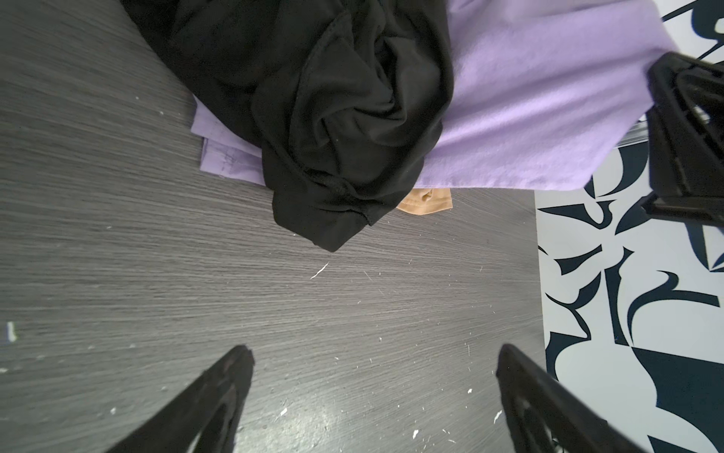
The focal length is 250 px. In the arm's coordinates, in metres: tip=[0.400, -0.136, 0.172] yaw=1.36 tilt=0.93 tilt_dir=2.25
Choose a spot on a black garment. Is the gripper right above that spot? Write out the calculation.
Black garment: pixel (325, 79)
Where the gripper would land: (245, 315)
Gap right in the image ≈ 0.004 m
Gap up in the image ≈ 0.143 m
Image right, in the arm's axes = (cos(yaw), sin(yaw)) = (cos(1.36), sin(1.36)) = (0.209, 0.978)
Image up, in the arm's axes = (-sin(yaw), cos(yaw)) = (-0.978, 0.209)
Move = gap right · image right + gap up · image up = 0.004 · (0.209, 0.978) + 0.143 · (-0.978, 0.209) = (-0.139, 0.034) m
Target = tip + move = (0.400, -0.136) + (-0.139, 0.034) = (0.261, -0.102) m
Distance to move = √((-0.139)² + 0.034²) = 0.143 m
Lined up (within 0.02 m)? 0.143 ≥ 0.02, so no
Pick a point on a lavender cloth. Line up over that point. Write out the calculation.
Lavender cloth: pixel (551, 63)
Where the gripper would land: (245, 315)
Gap right in the image ≈ 0.124 m
Gap up in the image ≈ 0.161 m
Image right, in the arm's axes = (cos(yaw), sin(yaw)) = (cos(1.36), sin(1.36)) = (0.209, 0.978)
Image up, in the arm's axes = (-sin(yaw), cos(yaw)) = (-0.978, 0.209)
Move = gap right · image right + gap up · image up = 0.124 · (0.209, 0.978) + 0.161 · (-0.978, 0.209) = (-0.132, 0.155) m
Target = tip + move = (0.400, -0.136) + (-0.132, 0.155) = (0.268, 0.019) m
Distance to move = √((-0.132)² + 0.155²) = 0.204 m
Already lined up (within 0.02 m)? 0.204 ≥ 0.02, so no
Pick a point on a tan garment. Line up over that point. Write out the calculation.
Tan garment: pixel (423, 202)
Where the gripper would land: (245, 315)
Gap right in the image ≈ 0.229 m
Gap up in the image ≈ 0.128 m
Image right, in the arm's axes = (cos(yaw), sin(yaw)) = (cos(1.36), sin(1.36)) = (0.209, 0.978)
Image up, in the arm's axes = (-sin(yaw), cos(yaw)) = (-0.978, 0.209)
Move = gap right · image right + gap up · image up = 0.229 · (0.209, 0.978) + 0.128 · (-0.978, 0.209) = (-0.077, 0.251) m
Target = tip + move = (0.400, -0.136) + (-0.077, 0.251) = (0.323, 0.115) m
Distance to move = √((-0.077)² + 0.251²) = 0.263 m
Already lined up (within 0.02 m)? 0.263 ≥ 0.02, so no
